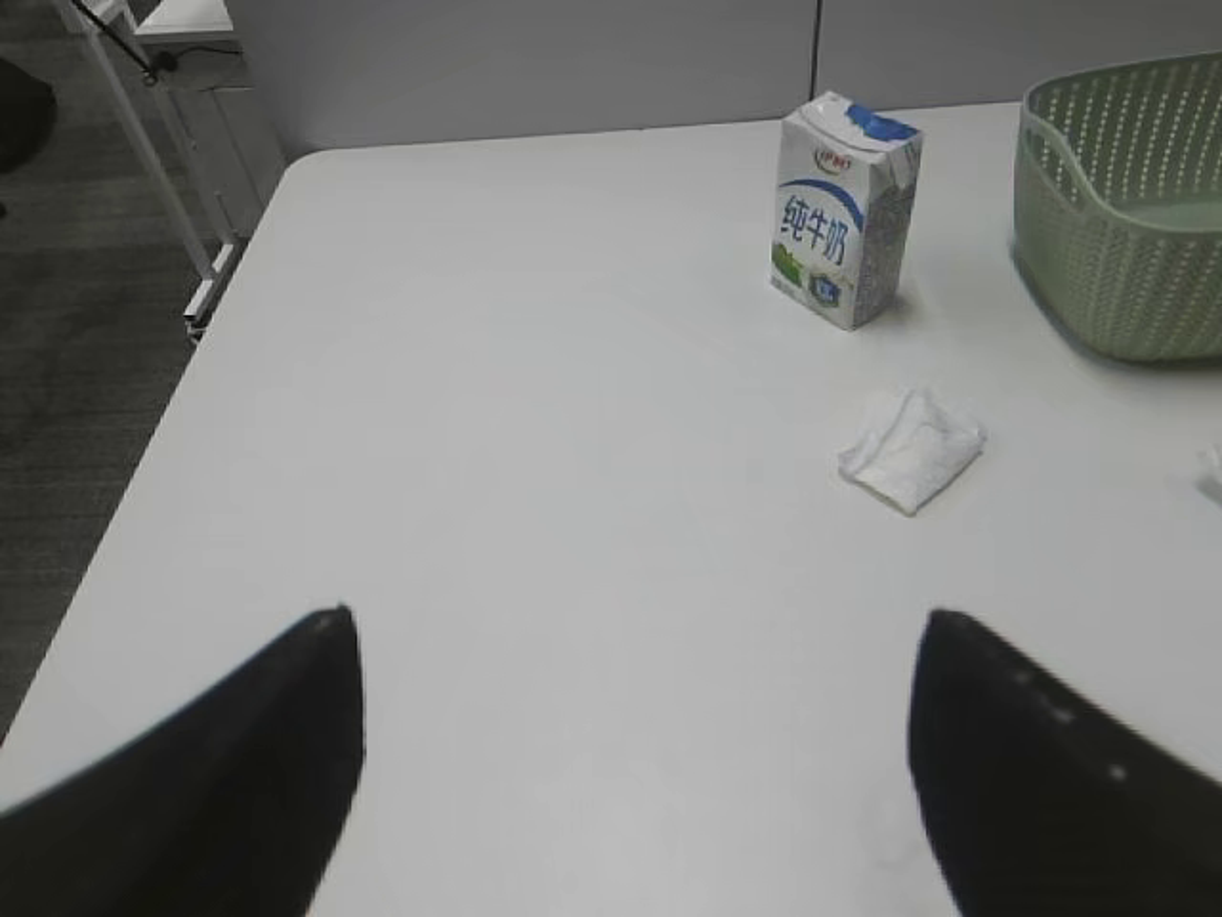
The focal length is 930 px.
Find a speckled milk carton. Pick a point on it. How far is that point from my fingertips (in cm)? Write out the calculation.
Where the fingertips would meet: pixel (633, 685), depth ~ 12.0 cm
Speckled milk carton: pixel (850, 161), depth ~ 42.7 cm
Forward = object depth - fingertip depth = 42.7 - 12.0 = 30.7 cm
Right of the fingertips ~ 10.4 cm
Down from the fingertips ~ -15.5 cm
Straight-line distance = sqrt(forward**2 + right**2 + down**2) = sqrt(30.7**2 + 10.4**2 + (-15.5)**2) = 35.9 cm
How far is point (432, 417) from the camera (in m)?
0.48
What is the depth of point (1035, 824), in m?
0.09
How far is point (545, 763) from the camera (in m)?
0.35
